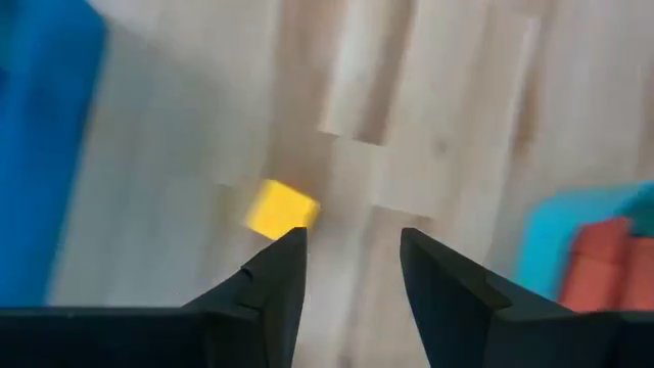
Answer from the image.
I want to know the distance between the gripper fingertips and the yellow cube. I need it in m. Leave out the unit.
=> 0.085
